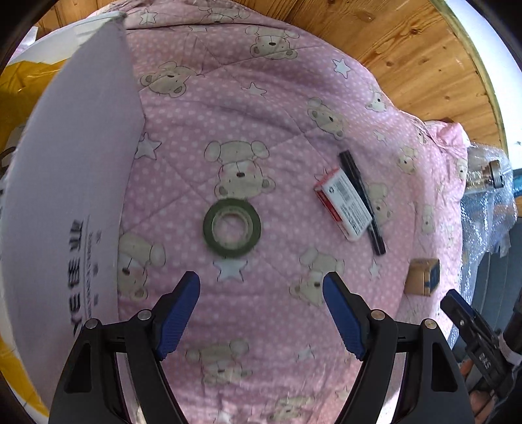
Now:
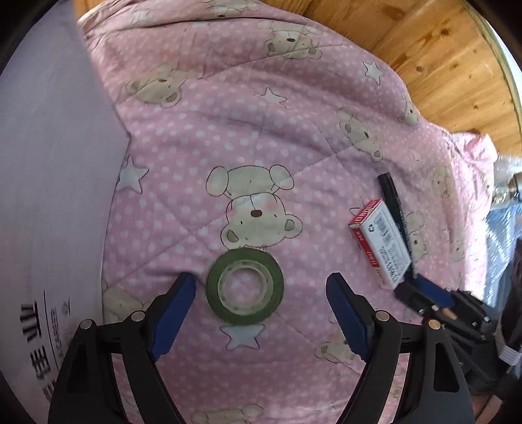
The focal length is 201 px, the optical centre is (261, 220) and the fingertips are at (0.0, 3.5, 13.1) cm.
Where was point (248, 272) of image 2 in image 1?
[234, 216]
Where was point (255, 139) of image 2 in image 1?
[241, 122]
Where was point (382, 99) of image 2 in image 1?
[350, 90]
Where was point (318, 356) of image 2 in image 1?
[292, 294]
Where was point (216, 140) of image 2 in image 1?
[212, 122]
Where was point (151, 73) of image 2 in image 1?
[159, 69]
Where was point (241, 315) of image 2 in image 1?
[229, 249]
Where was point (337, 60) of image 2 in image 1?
[310, 59]
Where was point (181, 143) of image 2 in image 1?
[186, 124]
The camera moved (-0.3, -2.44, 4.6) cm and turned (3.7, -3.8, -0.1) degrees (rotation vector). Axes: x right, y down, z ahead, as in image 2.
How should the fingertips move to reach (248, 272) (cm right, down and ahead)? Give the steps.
Same point in image 1: (234, 216)
Lens distortion: small
With the camera's turn undone = (234, 216) rotated by (-3.7, 3.8, 0.1) degrees = (247, 229)
Disparity in y = 229 - 272 = -43 px
Pixels from centre = 229 - 220 = 9 px
Depth = (focal length × move down - pixels from centre × move ahead) / disparity = (201 × (-2.44) - 9 × 4.6) / (-43) = (-490.44 - 41.4) / (-43) = -531.84 / (-43) = 12.4 cm
Right of the camera = (x - centre x) × depth / focal length = (248 - 261) × 12.4 / 201 = -0.8 cm
Down from the camera = (y - centre y) × depth / focal length = (272 - 220) × 12.4 / 201 = 3.2 cm
From the fingertips = (right, down, depth) - fingertips = (-0.8, 3.2, 12.4) - (0.0, 3.5, 13.1) = (-0.8, -0.3, -0.7) cm
Between the fingers? yes
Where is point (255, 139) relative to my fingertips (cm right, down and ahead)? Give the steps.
Same point in image 1: (241, 122)
Lens distortion: small
With the camera's turn undone = (241, 122) rotated by (-3.7, 3.8, 0.1) degrees = (255, 138)
Disparity in y = 138 - 139 = -1 px, too small to triangulate
Depth ≈ 13.3 cm
Right of the camera ≈ -0.4 cm
Down from the camera ≈ -5.7 cm
From the fingertips = (right, down, depth) - fingertips = (-0.4, -5.7, 13.3) - (0.0, 3.5, 13.1) = (-0.4, -9.2, 0.2) cm
Between the fingers? no
